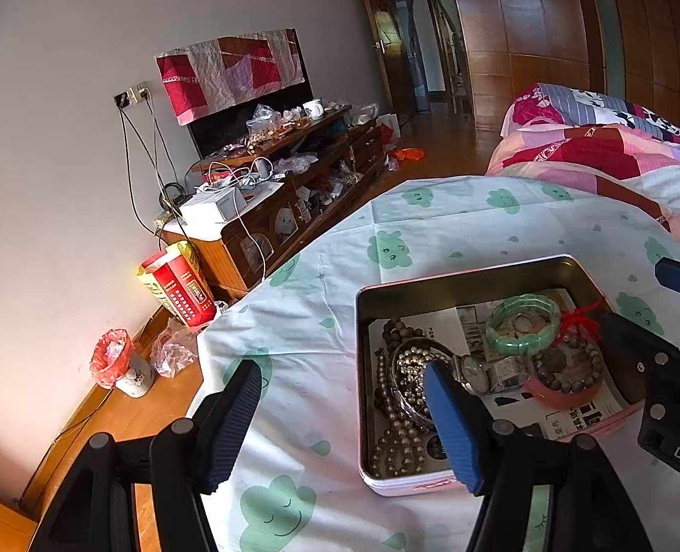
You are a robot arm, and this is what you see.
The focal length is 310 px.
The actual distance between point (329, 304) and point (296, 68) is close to 68 inches.
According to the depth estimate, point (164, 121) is 42 inches from the camera.
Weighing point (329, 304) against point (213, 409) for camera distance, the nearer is point (213, 409).
